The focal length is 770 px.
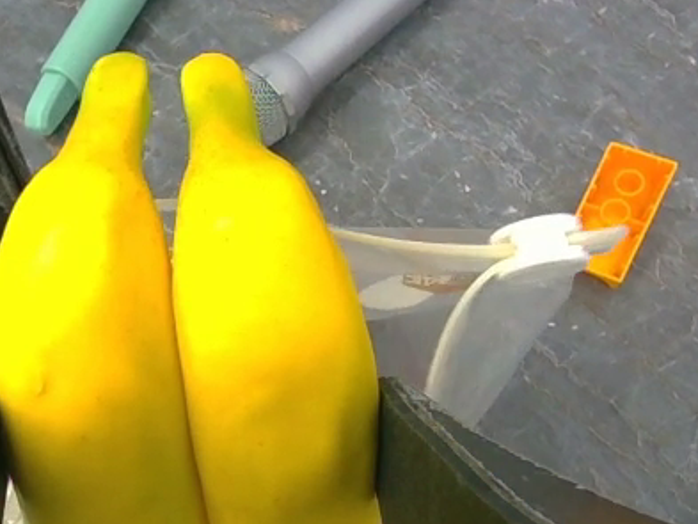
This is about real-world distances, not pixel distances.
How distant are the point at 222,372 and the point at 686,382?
1.041 feet

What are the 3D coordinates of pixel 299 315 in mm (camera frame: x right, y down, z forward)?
(-8, 9, 125)

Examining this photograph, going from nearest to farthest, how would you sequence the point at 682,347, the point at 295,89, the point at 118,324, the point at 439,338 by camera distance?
the point at 118,324
the point at 439,338
the point at 682,347
the point at 295,89

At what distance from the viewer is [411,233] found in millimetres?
423

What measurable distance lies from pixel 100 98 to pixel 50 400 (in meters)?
0.060

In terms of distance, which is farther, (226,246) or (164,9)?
(164,9)

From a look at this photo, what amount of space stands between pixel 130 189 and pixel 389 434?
0.061 m

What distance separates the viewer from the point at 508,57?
487mm

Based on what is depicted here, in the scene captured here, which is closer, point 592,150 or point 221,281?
point 221,281

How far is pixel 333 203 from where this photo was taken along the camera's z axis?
0.436 m

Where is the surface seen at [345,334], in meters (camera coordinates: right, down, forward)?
(-0.001, 0.012, 0.130)

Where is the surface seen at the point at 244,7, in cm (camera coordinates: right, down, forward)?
(-7.1, -16.8, 51.4)

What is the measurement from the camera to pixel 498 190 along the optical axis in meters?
0.439

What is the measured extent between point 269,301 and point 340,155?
1.101 feet

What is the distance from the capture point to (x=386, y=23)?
1.555ft

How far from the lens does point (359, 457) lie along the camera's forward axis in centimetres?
13.5

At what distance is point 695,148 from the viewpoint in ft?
1.482

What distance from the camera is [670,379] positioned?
1.266 feet

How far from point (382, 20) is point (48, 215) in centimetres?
38.2

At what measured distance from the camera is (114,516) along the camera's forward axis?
123 mm

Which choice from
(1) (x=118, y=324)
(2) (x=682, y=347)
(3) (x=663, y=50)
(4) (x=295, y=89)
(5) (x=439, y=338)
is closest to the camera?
(1) (x=118, y=324)

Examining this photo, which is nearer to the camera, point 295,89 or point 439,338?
point 439,338

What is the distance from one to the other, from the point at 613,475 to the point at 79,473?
296 mm
